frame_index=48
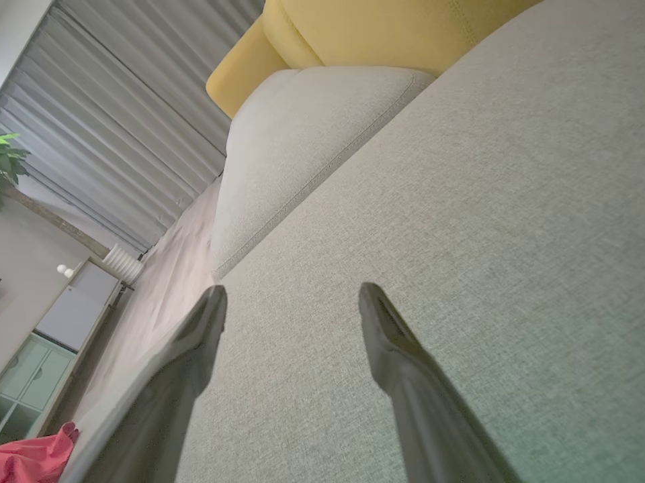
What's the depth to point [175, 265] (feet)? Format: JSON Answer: {"estimate_ft": 7.8}
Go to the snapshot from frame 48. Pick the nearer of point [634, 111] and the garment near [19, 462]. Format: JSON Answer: {"estimate": "point [634, 111]"}
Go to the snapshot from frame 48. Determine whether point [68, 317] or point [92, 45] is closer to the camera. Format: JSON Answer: {"estimate": "point [68, 317]"}
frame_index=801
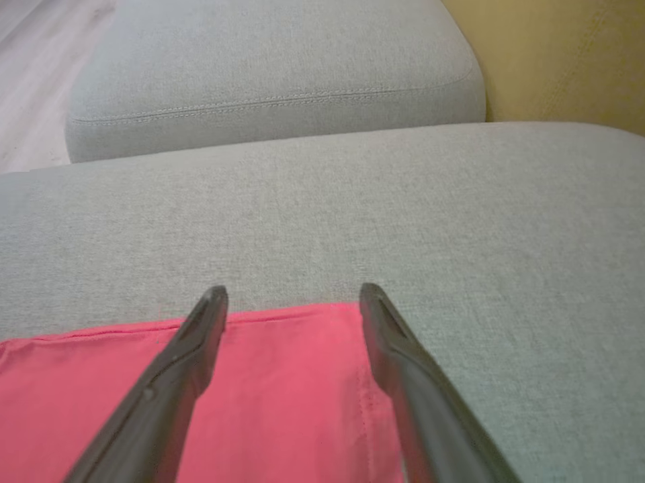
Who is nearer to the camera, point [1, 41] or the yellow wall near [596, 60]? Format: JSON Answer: {"estimate": "yellow wall near [596, 60]"}
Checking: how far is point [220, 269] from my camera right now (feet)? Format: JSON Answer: {"estimate_ft": 0.6}
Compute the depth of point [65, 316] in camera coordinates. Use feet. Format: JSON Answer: {"estimate_ft": 0.6}
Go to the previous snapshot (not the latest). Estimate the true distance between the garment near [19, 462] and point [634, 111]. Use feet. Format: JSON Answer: {"estimate_ft": 2.3}
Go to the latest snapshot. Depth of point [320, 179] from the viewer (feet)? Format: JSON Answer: {"estimate_ft": 0.8}
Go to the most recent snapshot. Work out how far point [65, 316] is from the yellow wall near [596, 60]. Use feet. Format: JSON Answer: {"estimate_ft": 1.7}
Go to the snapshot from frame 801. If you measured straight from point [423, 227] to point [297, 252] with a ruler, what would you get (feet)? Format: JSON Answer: {"estimate_ft": 0.3}
